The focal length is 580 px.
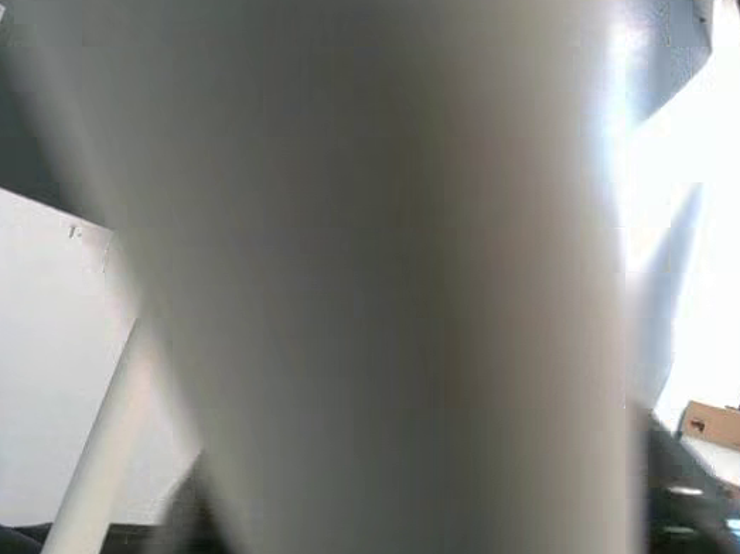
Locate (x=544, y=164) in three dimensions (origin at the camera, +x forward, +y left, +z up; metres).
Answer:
(0.050, -0.015, 0.010)

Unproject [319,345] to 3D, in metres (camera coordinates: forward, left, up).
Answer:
(0.054, 0.005, -0.007)

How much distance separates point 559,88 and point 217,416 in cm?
4.6

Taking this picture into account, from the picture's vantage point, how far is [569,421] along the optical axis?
0.058 metres

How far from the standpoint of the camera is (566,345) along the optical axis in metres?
0.056

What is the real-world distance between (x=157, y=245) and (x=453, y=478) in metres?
0.037

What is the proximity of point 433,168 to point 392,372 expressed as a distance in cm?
1.9

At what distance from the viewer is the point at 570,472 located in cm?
5.8

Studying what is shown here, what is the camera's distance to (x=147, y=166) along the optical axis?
0.060m

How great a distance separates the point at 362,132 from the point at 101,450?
15.04 inches

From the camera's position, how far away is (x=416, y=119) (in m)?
0.048

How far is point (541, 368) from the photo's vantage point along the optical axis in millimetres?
55

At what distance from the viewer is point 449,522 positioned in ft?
0.186

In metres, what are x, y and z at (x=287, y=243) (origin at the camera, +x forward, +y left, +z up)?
(0.051, 0.007, 0.003)

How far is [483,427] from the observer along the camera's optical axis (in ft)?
0.180

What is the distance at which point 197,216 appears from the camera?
0.170ft

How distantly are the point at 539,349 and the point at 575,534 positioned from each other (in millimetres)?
21

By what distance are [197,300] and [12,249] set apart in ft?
1.775
